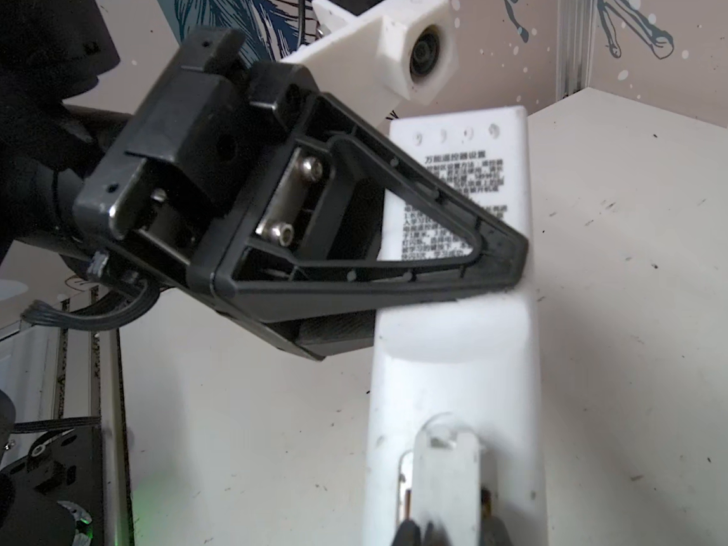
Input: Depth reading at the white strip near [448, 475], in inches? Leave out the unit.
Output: 3.6
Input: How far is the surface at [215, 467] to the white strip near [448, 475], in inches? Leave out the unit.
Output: 11.4
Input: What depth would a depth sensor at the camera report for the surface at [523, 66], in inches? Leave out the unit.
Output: 25.8
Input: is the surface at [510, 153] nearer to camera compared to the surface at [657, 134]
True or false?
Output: True
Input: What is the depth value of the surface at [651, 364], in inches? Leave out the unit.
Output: 10.9
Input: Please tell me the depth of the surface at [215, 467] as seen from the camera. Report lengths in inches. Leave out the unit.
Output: 13.2
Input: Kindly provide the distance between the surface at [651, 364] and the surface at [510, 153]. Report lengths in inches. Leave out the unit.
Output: 9.5
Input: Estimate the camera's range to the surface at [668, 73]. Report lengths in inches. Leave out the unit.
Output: 21.3
